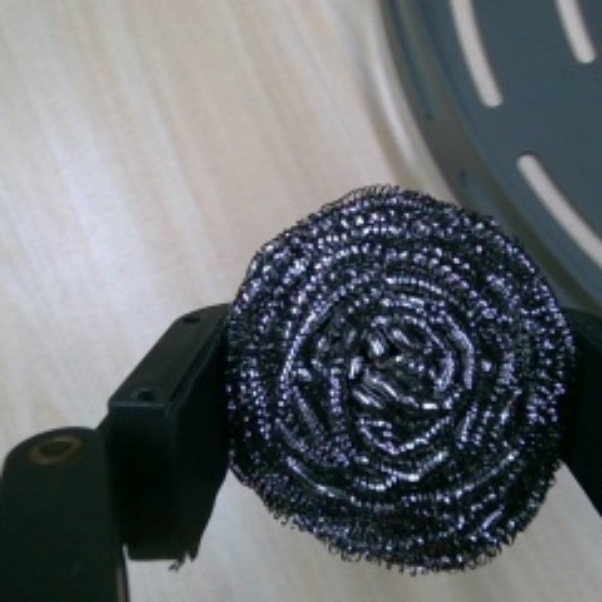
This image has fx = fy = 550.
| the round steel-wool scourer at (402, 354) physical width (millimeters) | 51 |
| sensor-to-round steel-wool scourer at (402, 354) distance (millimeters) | 80 |
